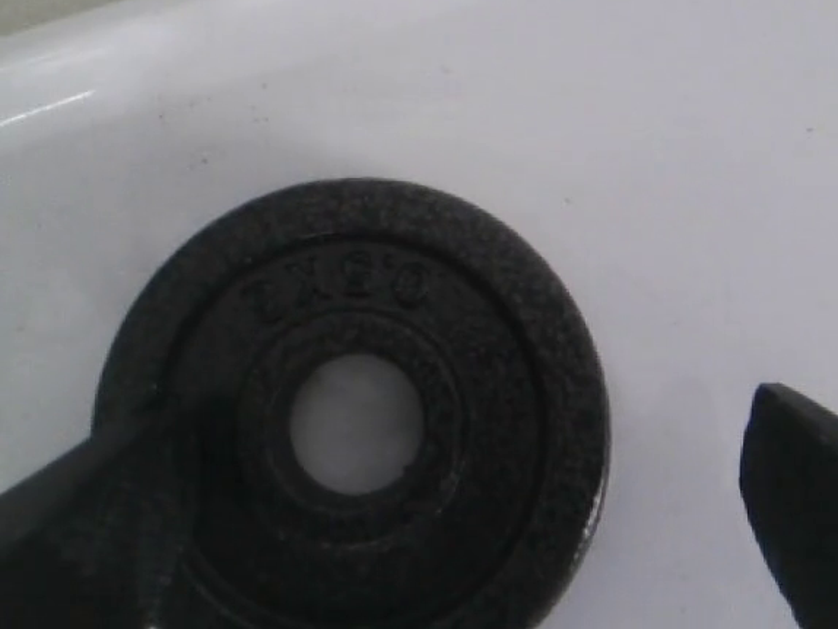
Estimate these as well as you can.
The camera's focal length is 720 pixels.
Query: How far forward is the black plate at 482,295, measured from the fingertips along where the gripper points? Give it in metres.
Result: Looks like 0.008 metres.
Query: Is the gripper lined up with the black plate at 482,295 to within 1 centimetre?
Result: nope
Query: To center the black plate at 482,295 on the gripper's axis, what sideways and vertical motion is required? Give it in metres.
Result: Move 0.001 metres to the right and 0.024 metres up.
